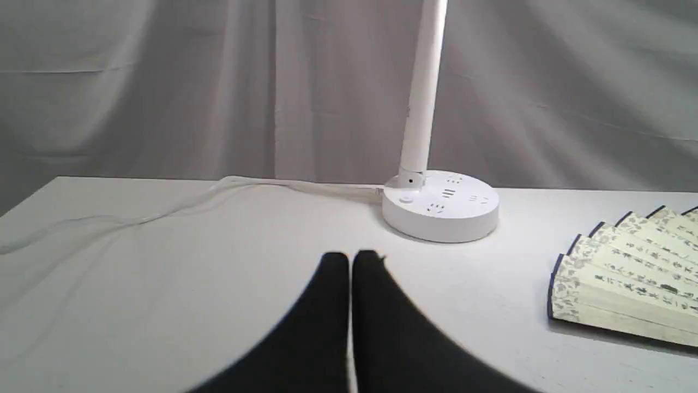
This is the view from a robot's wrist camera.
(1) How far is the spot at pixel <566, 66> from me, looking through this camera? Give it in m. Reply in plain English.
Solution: The distance between the lens and the spot at pixel <566, 66> is 1.37 m.
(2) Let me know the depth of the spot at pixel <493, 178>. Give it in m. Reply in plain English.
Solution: The z-distance from the camera to the spot at pixel <493, 178> is 1.44 m.
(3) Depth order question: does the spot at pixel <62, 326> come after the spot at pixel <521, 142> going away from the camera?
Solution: No
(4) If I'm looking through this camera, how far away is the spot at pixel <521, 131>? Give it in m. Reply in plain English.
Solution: The camera is separated from the spot at pixel <521, 131> by 1.41 m.
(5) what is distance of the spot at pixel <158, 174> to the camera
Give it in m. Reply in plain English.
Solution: The spot at pixel <158, 174> is at a depth of 1.49 m.
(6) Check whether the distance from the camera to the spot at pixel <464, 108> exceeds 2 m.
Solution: No
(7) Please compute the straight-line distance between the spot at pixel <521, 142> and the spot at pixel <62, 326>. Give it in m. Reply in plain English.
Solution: The 3D distance between the spot at pixel <521, 142> and the spot at pixel <62, 326> comes to 1.26 m.
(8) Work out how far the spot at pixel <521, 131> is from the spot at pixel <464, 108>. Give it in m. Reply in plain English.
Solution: Straight-line distance, the spot at pixel <521, 131> to the spot at pixel <464, 108>: 0.18 m.
